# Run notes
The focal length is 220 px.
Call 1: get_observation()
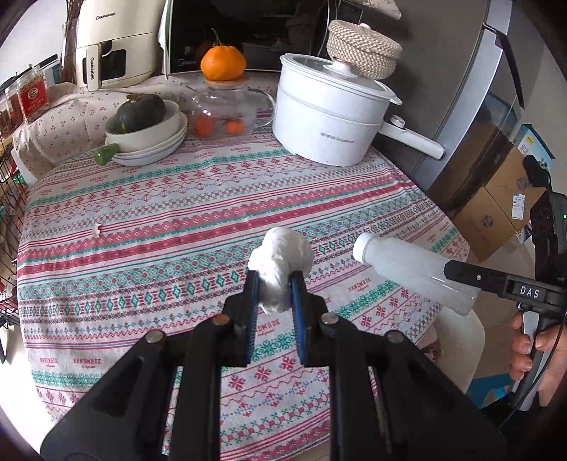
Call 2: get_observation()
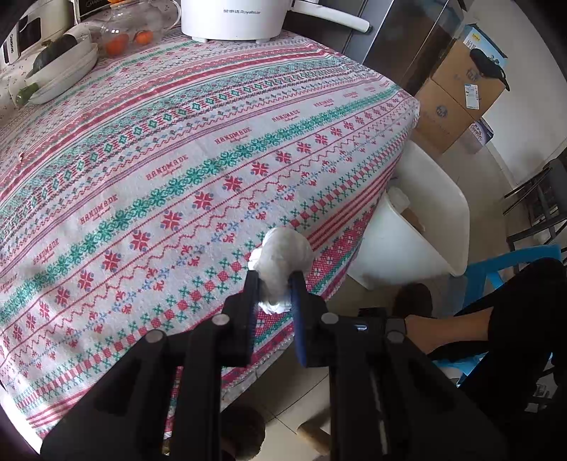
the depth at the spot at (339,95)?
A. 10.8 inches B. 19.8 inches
A
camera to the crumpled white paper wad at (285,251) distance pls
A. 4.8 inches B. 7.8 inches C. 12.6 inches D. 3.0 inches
A
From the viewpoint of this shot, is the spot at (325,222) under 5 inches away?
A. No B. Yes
A
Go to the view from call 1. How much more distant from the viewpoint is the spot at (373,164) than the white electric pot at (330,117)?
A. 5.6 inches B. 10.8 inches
A
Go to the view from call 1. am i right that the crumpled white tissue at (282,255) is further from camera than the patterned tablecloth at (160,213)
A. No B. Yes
A
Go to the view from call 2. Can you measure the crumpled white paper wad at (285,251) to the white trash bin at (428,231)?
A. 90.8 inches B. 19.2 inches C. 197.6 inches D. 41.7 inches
B
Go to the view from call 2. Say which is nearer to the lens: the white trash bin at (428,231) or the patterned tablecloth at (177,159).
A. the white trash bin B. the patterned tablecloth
B
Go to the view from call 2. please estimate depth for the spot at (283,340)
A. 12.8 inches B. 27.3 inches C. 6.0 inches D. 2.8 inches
C
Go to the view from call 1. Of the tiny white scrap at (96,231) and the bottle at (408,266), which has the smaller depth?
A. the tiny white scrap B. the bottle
B
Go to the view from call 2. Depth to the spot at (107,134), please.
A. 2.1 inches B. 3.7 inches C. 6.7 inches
C
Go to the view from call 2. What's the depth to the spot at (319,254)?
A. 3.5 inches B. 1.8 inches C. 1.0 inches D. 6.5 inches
D
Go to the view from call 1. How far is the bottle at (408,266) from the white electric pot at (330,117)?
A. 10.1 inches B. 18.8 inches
A
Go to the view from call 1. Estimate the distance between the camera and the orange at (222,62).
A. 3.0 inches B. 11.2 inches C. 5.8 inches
B
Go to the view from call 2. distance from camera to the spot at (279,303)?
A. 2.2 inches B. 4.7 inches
B
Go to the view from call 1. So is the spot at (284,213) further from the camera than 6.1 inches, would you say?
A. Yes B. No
A
